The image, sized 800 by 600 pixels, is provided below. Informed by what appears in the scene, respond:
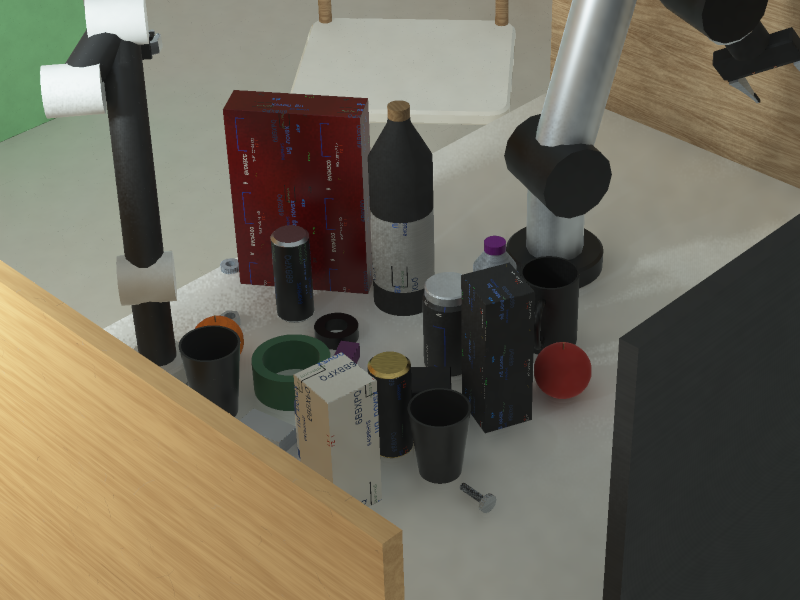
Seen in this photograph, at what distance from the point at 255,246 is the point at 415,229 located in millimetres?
254

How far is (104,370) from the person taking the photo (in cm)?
135.6

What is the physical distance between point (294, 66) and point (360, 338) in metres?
2.21

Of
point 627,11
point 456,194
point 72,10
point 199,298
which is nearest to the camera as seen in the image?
point 627,11

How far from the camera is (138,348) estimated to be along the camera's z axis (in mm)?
2138

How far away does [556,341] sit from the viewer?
2.18 m

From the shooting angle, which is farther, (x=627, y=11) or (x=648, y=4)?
(x=648, y=4)

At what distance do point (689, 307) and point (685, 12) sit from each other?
3.135ft

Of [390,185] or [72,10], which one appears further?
[72,10]

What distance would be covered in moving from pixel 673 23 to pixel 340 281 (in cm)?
71.0

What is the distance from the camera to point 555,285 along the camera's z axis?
2.22m

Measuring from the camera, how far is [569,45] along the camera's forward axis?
216.1 centimetres

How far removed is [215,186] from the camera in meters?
3.83

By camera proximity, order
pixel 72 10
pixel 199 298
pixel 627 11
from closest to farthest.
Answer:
pixel 627 11, pixel 199 298, pixel 72 10

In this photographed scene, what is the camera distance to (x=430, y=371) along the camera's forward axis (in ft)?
6.83

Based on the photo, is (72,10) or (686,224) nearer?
(686,224)

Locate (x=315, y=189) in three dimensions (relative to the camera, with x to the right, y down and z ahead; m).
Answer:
(-0.117, -0.153, 2.236)

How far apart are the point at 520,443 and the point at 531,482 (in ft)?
0.24

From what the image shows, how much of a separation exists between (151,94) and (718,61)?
2.20 metres

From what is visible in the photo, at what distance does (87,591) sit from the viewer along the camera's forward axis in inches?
63.23

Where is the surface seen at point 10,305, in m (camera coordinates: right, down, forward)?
(-0.347, 0.005, 1.439)

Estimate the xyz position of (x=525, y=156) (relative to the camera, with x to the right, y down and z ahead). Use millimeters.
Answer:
(175, -200, 2246)

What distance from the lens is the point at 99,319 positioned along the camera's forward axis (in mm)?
3395
